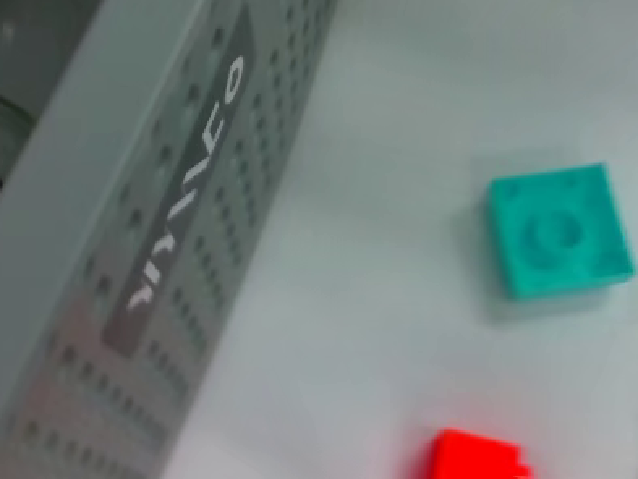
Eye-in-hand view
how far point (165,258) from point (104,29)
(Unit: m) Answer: Approximately 0.059 m.
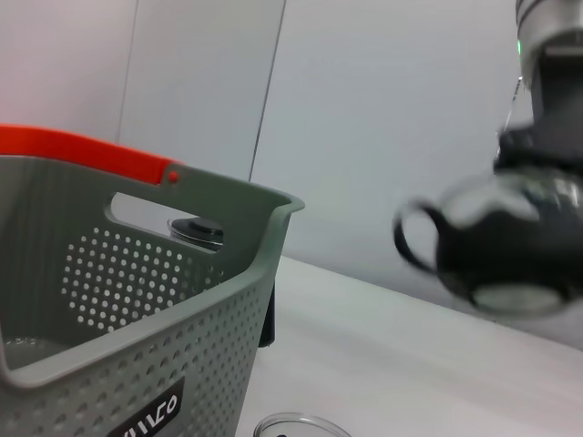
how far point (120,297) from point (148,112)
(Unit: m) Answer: Approximately 0.574 m.
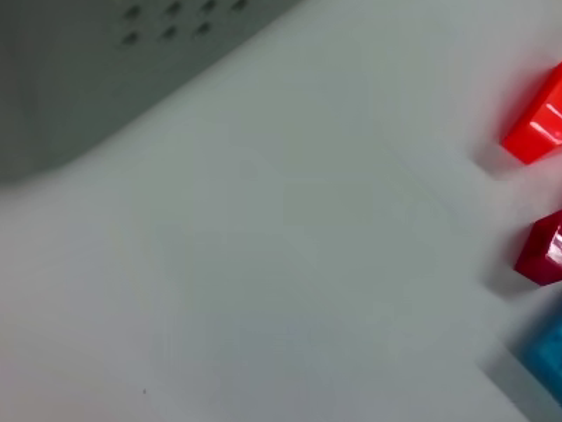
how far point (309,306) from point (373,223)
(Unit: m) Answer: Approximately 0.028 m.
